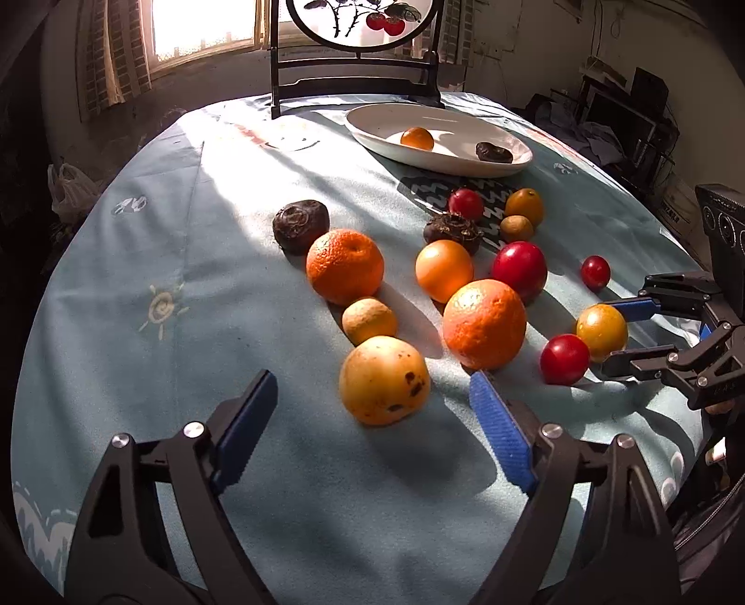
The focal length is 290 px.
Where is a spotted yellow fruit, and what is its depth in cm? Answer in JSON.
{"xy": [384, 380], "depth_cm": 10.6}
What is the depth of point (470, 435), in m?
0.120
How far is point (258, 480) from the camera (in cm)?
9.9
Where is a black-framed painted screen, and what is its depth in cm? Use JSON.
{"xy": [354, 61], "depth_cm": 43.8}
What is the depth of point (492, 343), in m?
0.121
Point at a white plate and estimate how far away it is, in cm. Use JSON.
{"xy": [447, 158], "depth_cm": 24.8}
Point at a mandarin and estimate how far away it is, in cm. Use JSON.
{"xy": [346, 266], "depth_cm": 14.8}
